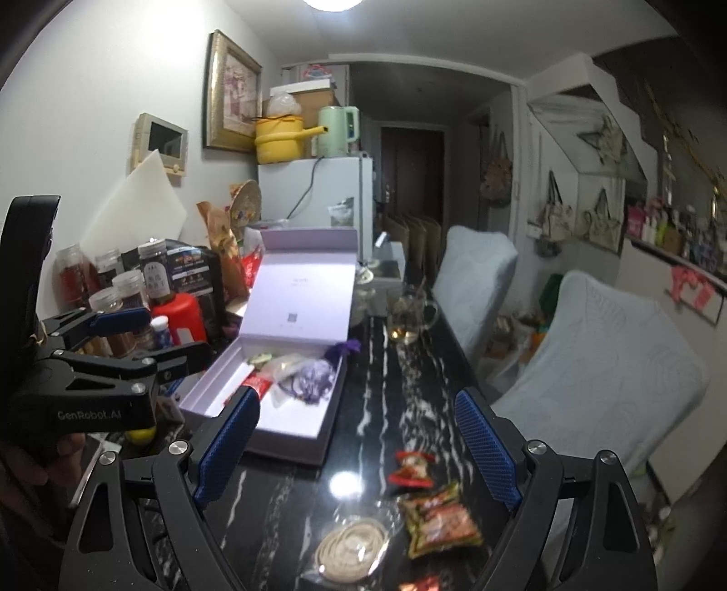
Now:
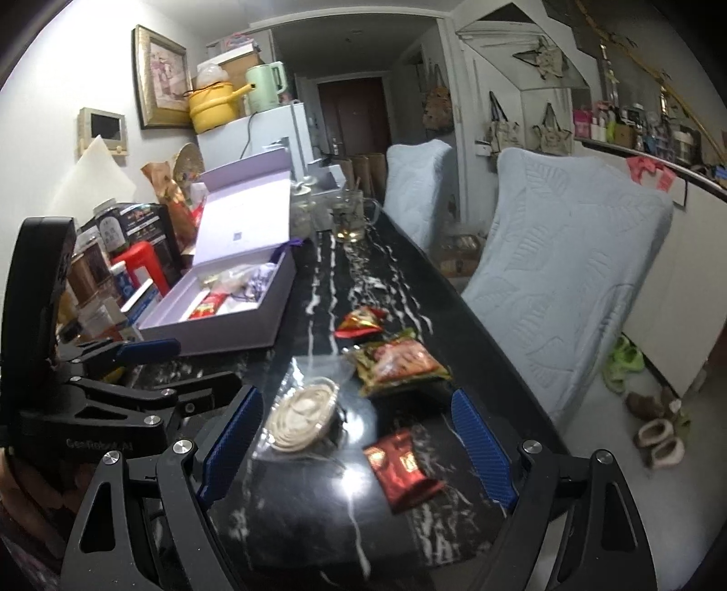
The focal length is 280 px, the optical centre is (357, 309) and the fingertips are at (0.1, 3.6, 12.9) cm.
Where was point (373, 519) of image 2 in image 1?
out of view
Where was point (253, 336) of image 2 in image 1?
[302, 450]
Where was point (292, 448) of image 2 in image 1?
[341, 579]
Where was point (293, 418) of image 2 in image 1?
[343, 553]
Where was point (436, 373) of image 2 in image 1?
[472, 539]
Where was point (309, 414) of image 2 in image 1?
[359, 554]
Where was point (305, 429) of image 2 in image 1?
[354, 567]
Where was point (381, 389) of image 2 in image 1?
[427, 552]
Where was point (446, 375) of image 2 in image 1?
[479, 540]
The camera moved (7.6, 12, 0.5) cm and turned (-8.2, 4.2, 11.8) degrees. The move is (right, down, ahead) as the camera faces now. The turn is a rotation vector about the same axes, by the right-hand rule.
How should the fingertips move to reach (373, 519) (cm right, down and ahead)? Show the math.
Same point in image 1: out of view, so can't triangulate
Estimated depth ≈ 16.3 cm
Right of the camera ≈ 1.2 cm
Down from the camera ≈ 15.4 cm
From the fingertips = (right, down, depth) - fingertips = (1.2, 15.4, 16.3) - (0.1, 3.6, 12.9) = (1.1, 11.8, 3.4) cm
Is that point where the fingertips would close? no
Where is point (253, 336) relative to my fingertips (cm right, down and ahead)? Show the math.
Same point in image 1: (302, 450)
Lens distortion: too large to triangulate
Estimated depth ≈ 34.6 cm
Right of the camera ≈ -13.5 cm
Down from the camera ≈ 3.4 cm
From the fingertips = (right, down, depth) - fingertips = (-13.5, 3.4, 34.6) - (0.1, 3.6, 12.9) = (-13.6, -0.2, 21.7) cm
Is that point where the fingertips would close? no
